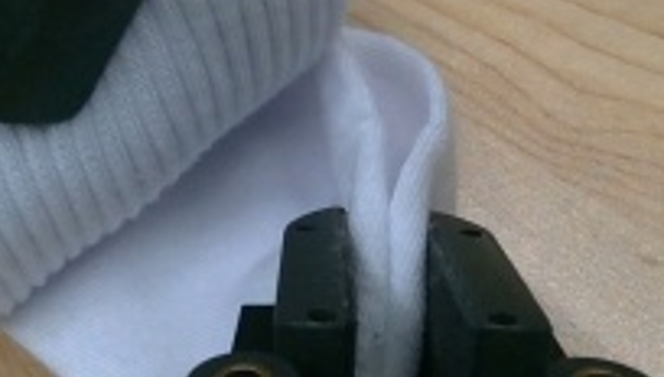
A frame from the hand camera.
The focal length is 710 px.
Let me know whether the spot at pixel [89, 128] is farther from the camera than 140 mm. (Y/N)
N
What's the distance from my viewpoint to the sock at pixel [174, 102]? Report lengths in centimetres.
11.4 cm
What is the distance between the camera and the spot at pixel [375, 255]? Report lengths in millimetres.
98 mm
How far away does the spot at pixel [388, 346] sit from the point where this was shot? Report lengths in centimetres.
9.1 cm
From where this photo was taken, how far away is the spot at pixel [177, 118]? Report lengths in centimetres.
11.6 cm
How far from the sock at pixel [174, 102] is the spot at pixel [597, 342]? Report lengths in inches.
3.1 in
